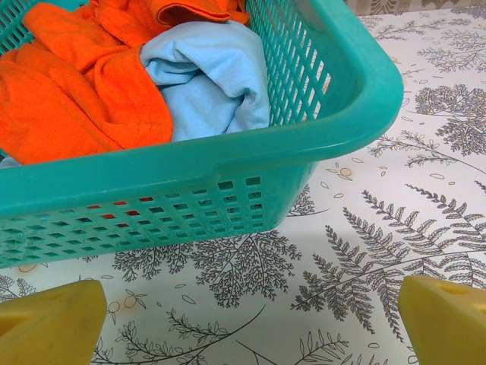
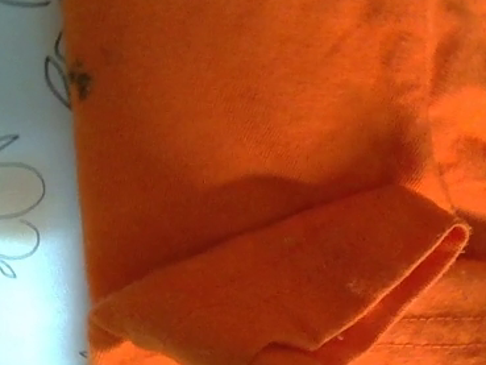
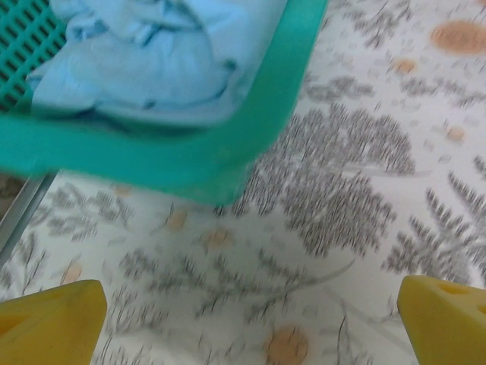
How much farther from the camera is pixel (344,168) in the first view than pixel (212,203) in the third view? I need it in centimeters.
3.1 centimetres
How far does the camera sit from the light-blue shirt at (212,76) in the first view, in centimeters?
17.7 centimetres
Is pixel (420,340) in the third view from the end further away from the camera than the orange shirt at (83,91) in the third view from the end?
no
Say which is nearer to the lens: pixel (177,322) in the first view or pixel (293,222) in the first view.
pixel (177,322) in the first view
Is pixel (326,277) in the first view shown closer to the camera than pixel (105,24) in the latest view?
yes
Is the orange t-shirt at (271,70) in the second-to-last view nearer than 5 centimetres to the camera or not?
no
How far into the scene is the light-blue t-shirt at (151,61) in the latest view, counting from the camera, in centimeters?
19.8 centimetres
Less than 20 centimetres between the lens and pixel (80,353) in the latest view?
yes
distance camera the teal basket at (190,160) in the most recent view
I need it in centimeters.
7.1 centimetres
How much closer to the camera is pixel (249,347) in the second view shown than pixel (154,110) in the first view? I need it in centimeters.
10.3 centimetres
